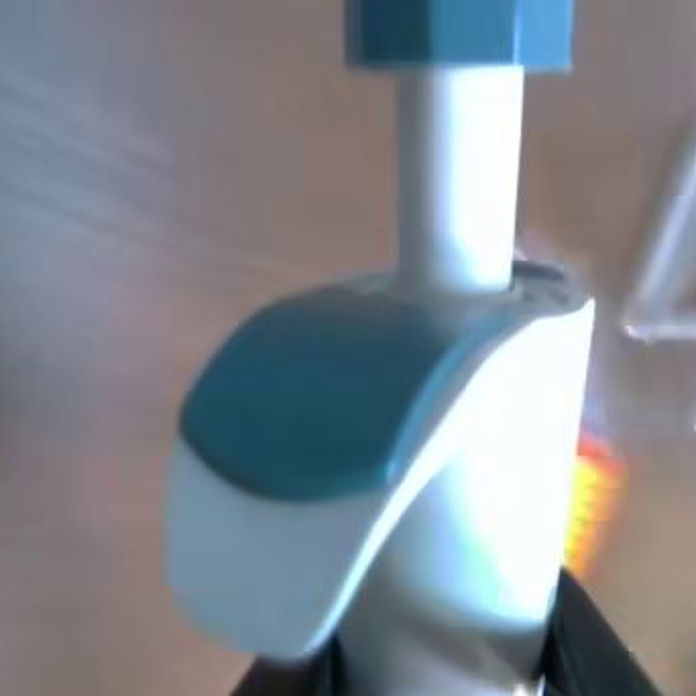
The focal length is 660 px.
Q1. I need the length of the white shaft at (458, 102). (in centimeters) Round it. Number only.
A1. 2

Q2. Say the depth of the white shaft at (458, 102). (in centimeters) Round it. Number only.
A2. 6

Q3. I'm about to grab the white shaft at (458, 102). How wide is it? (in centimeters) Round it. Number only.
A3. 1

